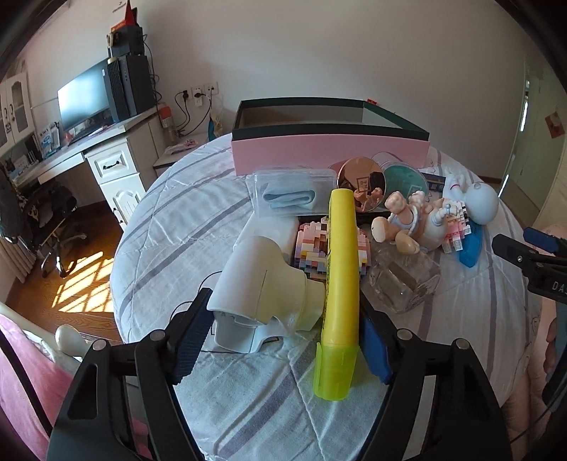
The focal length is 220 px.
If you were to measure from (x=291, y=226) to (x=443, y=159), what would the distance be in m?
0.360

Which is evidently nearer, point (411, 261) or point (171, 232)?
point (411, 261)

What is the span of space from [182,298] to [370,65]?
164.3 centimetres

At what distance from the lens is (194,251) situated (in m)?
0.164

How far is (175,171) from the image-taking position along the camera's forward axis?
27.4 cm

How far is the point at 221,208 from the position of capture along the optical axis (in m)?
0.204

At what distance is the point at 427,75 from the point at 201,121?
5.705 feet

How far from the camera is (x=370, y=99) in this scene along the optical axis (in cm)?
122.6

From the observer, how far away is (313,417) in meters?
0.078

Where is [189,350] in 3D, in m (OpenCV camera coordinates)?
(-0.035, 0.046, 0.072)

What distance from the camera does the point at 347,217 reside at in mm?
115

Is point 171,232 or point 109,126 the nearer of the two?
point 171,232

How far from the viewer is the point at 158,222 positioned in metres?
0.192

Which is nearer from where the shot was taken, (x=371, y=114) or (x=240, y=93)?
(x=371, y=114)

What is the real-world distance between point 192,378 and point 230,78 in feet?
4.711

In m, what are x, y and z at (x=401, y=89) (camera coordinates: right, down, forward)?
(0.904, -1.059, 1.160)

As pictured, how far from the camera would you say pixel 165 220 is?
19.4 cm

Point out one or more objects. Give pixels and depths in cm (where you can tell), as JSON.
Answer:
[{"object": "big yellow highlighter", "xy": [340, 270], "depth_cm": 10.0}, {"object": "desk", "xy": [89, 156]}, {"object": "pink open box", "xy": [330, 149], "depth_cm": 24.7}, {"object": "striped cloth", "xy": [184, 241], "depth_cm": 17.3}, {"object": "round mirror", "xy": [361, 181]}, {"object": "glass bottle", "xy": [404, 280]}]
